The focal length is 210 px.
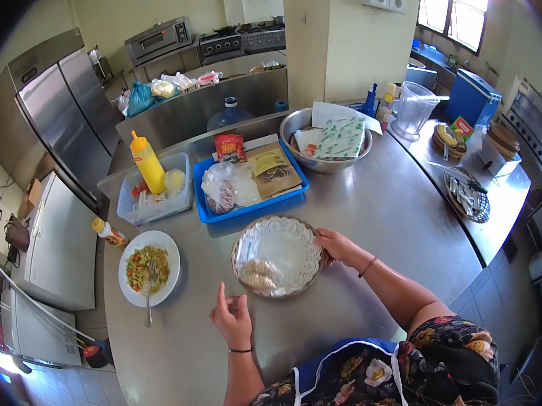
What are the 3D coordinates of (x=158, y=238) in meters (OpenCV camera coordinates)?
(-0.330, 0.102, 0.546)

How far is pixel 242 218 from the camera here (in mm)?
593

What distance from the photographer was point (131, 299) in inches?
16.99

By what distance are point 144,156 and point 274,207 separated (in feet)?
1.423

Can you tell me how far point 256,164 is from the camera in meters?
0.652

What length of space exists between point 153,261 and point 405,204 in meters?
0.784

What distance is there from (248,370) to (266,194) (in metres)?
0.461

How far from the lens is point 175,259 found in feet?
1.648

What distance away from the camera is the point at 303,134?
690mm

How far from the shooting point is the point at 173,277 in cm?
47.4

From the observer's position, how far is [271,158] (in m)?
0.663

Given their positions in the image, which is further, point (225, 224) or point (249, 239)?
point (225, 224)

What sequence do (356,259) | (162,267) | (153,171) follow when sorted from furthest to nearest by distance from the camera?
(153,171) → (162,267) → (356,259)

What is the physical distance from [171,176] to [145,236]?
0.679 ft

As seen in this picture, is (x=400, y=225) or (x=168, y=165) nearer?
(x=400, y=225)

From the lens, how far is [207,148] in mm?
757

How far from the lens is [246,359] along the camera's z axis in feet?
1.124

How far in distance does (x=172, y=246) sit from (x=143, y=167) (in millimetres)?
270

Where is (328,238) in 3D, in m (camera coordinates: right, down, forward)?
(0.128, 0.078, 0.446)

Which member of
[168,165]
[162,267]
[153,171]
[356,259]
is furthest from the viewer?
[168,165]

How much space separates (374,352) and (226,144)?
2.159 ft

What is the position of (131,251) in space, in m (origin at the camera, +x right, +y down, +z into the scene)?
(-0.429, 0.143, 0.526)
